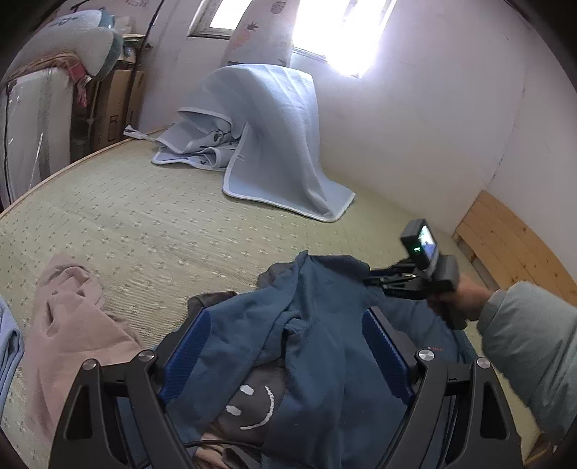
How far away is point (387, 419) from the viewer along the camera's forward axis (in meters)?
0.174

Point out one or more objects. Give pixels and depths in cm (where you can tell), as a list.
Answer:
- pinkish garment (68, 324)
- bright window (343, 32)
- blue garment (317, 324): 25.3 cm
- light blue blanket (273, 137): 65.0 cm
- green patterned mat (162, 224): 37.5 cm
- pale grey-green sleeve (530, 346)

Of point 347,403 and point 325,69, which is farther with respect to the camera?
point 325,69

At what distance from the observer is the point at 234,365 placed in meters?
0.181

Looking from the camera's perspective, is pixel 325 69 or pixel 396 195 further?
pixel 396 195

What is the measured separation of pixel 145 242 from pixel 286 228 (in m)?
0.306

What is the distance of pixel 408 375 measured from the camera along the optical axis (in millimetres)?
65

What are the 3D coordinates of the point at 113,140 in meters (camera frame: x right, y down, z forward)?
(-0.868, -0.556, 0.770)

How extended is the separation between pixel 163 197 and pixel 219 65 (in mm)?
844

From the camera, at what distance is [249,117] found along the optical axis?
0.674m

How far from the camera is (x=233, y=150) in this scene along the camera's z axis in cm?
65.7

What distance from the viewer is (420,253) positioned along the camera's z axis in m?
0.284

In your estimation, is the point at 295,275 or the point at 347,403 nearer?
the point at 347,403

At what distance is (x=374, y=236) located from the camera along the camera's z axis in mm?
673

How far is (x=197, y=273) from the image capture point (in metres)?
0.323

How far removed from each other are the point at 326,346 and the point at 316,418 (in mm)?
86

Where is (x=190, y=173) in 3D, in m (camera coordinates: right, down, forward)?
(-0.271, -0.222, 0.576)

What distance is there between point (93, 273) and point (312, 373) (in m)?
0.327
